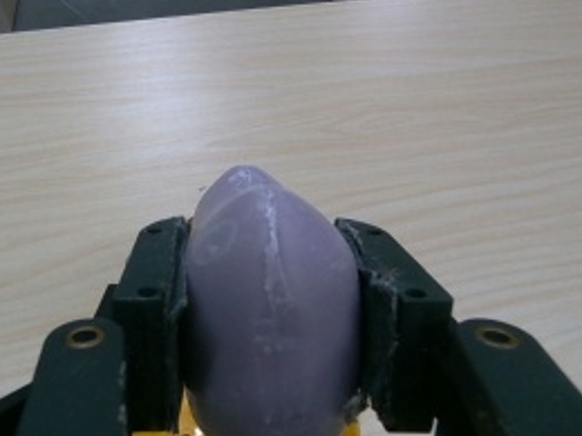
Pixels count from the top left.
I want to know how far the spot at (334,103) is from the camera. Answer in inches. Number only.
13.3
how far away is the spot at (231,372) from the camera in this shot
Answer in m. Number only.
0.075
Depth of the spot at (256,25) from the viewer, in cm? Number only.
39.9
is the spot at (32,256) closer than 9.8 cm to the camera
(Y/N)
N
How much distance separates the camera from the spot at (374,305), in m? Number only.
0.082
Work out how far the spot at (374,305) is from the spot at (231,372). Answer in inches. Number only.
1.0
